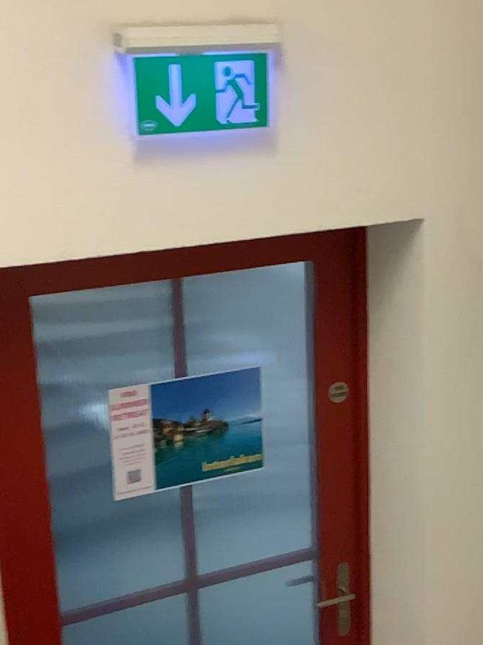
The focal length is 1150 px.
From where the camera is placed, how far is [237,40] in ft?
7.91

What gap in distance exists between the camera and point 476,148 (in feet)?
8.98

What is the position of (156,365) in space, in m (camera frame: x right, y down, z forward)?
(-0.22, 0.11, 2.97)

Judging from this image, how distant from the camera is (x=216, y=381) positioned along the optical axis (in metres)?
3.02

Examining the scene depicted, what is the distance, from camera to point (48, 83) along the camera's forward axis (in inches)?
90.5

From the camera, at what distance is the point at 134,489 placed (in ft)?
9.62

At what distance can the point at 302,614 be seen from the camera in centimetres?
327

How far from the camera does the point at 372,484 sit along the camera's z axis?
305 cm

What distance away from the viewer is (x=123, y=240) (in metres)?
2.43

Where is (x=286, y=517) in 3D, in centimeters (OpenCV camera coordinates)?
(13, 54, 319)

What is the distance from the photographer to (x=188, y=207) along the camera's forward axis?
97.7 inches

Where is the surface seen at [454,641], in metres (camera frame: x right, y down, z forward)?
(0.57, 0.86, 3.05)
